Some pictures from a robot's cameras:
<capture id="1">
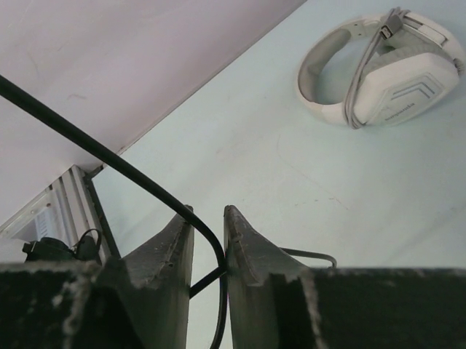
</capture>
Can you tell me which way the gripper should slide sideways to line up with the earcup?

Right

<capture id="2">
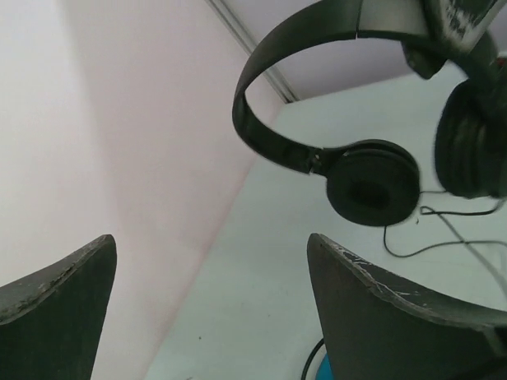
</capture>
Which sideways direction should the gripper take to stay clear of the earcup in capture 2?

Left

